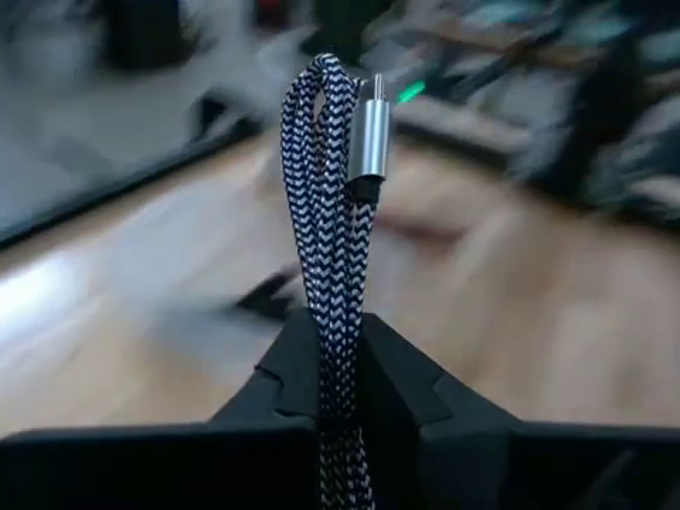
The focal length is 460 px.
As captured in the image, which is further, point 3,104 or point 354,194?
point 3,104

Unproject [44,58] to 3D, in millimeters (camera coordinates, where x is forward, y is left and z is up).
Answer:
(3038, 2063, 1372)

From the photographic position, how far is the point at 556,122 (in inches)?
22.93

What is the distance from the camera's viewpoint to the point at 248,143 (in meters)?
0.60

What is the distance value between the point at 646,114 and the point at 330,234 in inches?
21.76

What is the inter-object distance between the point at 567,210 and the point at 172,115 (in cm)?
256.7

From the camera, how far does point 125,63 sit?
294.0 centimetres

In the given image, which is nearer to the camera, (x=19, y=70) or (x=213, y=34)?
(x=19, y=70)

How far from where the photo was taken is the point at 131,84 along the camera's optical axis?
3.01 meters

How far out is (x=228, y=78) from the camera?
3.29m

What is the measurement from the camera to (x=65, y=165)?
2109 millimetres

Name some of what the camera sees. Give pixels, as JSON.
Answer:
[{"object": "grey cable", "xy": [329, 242]}]

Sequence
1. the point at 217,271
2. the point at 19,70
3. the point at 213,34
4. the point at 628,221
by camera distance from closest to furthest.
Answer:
the point at 217,271
the point at 628,221
the point at 19,70
the point at 213,34

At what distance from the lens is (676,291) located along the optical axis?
18.76 inches

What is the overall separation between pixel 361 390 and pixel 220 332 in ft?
0.90

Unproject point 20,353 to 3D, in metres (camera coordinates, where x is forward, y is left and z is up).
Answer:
(0.296, 0.219, -0.067)

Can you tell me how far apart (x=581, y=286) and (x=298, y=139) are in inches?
17.00

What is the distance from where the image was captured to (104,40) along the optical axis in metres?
2.98
